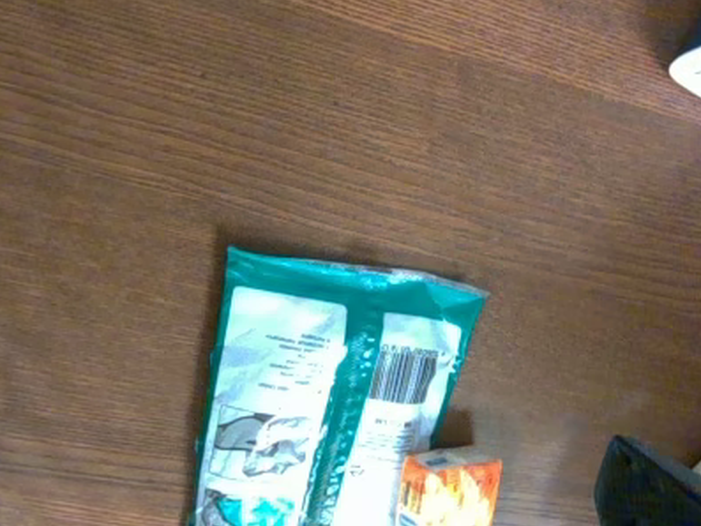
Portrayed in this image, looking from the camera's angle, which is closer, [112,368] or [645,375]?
[112,368]

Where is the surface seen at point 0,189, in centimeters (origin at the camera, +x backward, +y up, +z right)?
(-26.4, 3.6, -17.2)

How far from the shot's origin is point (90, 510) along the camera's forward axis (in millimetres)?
297

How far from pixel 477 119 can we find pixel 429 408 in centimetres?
15.9

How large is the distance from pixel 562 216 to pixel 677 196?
0.071m

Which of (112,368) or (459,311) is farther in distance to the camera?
(459,311)

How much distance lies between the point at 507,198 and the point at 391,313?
93mm

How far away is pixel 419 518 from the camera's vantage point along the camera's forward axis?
1.017 feet

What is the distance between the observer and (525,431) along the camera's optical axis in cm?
35.3

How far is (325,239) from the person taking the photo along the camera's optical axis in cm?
30.8

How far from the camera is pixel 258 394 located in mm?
290

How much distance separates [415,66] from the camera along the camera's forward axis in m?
0.307

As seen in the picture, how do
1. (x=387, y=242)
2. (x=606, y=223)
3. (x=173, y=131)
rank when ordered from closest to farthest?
(x=173, y=131)
(x=387, y=242)
(x=606, y=223)

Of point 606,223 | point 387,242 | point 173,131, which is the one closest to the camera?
point 173,131

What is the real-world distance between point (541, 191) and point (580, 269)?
0.170ft

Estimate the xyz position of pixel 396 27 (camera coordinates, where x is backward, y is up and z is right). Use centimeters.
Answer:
(-30.2, 12.0, 2.2)

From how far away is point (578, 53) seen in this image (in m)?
0.327

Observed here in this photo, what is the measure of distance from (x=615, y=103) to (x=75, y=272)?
30.5 cm

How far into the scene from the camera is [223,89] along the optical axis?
28.5 centimetres

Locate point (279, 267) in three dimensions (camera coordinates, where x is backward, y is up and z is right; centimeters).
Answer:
(-29.0, -0.2, -3.7)

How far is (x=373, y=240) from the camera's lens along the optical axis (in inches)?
12.38

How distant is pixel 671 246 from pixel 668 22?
0.407ft
